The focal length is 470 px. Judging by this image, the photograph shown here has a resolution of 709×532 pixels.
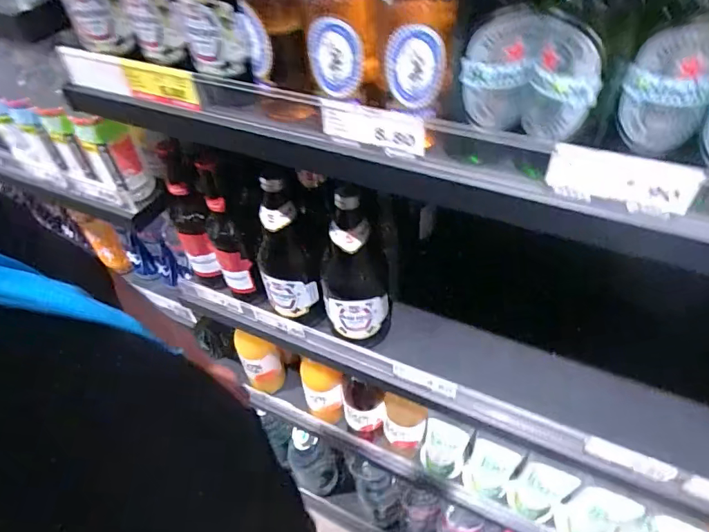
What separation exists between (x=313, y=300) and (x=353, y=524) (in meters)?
0.860

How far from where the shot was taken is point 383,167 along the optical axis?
40.2cm

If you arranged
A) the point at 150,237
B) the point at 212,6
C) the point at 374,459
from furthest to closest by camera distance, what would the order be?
1. the point at 374,459
2. the point at 150,237
3. the point at 212,6

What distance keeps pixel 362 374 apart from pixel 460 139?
427mm

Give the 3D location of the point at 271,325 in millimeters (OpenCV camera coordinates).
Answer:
(-130, 94, 743)

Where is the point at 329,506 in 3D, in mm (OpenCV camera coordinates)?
(-66, 645, 1260)

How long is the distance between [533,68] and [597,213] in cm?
11.4

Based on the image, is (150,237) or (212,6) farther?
(150,237)

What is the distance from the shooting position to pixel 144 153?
0.693 metres

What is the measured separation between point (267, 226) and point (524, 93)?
1.203 ft

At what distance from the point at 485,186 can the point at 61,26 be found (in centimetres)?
46.7

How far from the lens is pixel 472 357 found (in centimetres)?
70.7

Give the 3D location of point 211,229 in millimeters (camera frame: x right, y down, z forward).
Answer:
(-203, -53, 670)

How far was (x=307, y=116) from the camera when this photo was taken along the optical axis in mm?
429

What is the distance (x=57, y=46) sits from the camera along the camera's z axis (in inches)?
19.97

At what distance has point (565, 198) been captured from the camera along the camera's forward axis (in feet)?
1.147

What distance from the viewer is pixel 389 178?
0.404 metres

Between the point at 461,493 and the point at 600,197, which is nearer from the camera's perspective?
the point at 600,197

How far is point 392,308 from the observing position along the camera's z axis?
0.755m

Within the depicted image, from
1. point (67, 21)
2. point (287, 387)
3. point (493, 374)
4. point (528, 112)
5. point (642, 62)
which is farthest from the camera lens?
point (287, 387)

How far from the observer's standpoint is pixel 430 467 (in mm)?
912

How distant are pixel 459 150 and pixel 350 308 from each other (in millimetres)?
307
